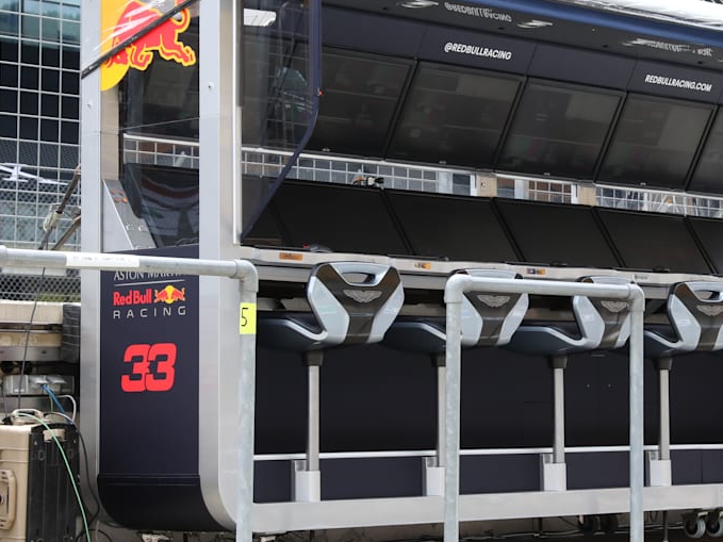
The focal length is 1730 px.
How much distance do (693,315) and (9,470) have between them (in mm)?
3625

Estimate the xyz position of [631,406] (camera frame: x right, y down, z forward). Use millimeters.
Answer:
(1149, 575, 7307)

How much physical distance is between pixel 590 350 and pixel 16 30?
10.6 feet

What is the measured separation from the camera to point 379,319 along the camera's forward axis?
7.77 m

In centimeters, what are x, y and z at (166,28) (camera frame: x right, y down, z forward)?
(-91, -113, 810)

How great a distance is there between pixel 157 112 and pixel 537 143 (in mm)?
3058

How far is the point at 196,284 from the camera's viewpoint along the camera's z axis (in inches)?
306

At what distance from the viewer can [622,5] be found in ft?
28.1

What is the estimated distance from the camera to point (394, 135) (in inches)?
387

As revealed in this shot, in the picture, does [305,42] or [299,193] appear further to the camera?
[299,193]

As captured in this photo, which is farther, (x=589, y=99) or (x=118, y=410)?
(x=589, y=99)

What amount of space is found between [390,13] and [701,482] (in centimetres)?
313

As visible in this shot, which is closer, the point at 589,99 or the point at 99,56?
the point at 99,56

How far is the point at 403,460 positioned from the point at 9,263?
3.24 metres

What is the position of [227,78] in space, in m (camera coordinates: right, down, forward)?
(-0.60, -0.86, 7.79)

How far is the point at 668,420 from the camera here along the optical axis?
9377mm

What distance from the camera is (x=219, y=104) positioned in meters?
7.73

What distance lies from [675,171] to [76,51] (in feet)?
14.0

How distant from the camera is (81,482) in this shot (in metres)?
8.04

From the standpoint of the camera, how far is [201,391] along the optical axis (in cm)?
765

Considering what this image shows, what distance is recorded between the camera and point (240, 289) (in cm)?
667
